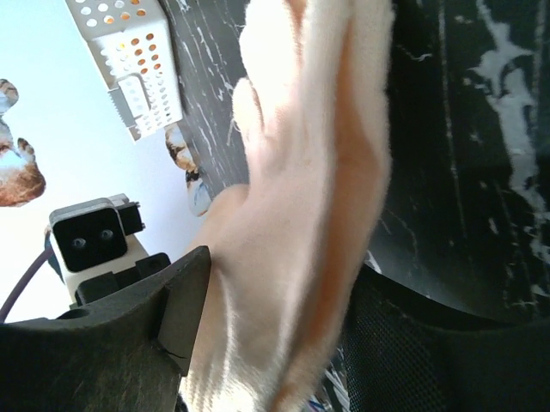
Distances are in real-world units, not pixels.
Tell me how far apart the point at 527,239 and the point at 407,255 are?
0.05 m

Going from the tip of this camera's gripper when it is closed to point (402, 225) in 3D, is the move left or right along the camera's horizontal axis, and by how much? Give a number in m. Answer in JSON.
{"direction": "right", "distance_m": 0.051}

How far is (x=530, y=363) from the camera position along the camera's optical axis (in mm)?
38

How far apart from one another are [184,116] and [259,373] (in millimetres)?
471

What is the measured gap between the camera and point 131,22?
32.2 cm

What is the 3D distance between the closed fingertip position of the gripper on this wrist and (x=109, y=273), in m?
0.12

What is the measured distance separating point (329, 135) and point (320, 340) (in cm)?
6.5

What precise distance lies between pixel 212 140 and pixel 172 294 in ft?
1.09

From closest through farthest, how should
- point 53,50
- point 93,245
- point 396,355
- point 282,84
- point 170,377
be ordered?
point 396,355, point 170,377, point 282,84, point 93,245, point 53,50

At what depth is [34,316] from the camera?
65.2cm

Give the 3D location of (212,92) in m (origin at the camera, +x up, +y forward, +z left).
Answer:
(0.107, 0.306, 0.057)

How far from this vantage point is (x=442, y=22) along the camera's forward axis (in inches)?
3.14

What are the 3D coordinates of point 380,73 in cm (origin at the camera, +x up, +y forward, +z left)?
(3.8, 9.3, -2.9)

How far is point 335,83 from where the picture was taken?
95 mm

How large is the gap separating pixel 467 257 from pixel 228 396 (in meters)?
0.10

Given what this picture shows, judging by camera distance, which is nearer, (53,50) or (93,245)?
(93,245)

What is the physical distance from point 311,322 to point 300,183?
0.04 metres

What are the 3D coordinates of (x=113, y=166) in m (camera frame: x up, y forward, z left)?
(0.087, 0.681, 0.330)

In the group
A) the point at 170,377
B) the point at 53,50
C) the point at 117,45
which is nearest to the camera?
the point at 170,377

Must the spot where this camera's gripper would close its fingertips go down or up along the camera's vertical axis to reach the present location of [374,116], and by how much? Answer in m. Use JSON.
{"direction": "up", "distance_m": 0.046}

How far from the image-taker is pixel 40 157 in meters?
0.64

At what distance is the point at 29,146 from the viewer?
63.1 cm

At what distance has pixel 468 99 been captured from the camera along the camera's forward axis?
0.270ft

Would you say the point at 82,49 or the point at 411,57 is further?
the point at 82,49

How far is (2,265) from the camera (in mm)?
624

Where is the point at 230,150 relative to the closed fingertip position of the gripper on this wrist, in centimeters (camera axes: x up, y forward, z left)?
(7.9, 19.1, 4.3)
